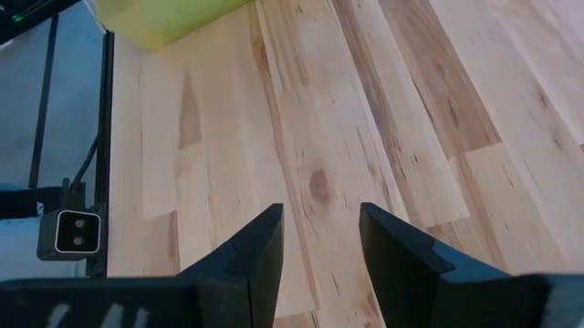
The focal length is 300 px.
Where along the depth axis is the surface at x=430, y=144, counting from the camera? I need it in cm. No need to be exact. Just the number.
25

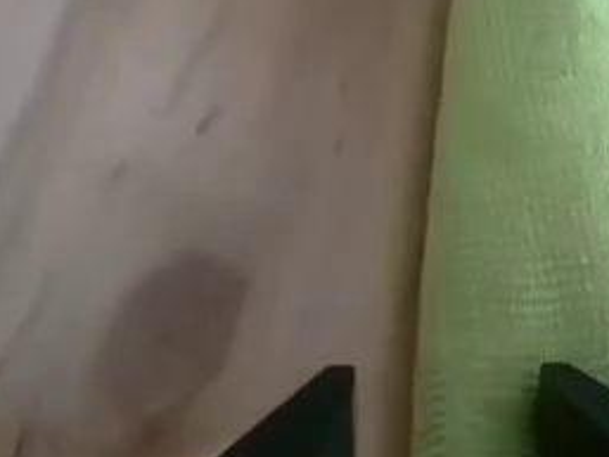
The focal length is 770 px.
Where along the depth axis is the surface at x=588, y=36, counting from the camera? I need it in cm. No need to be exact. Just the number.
14

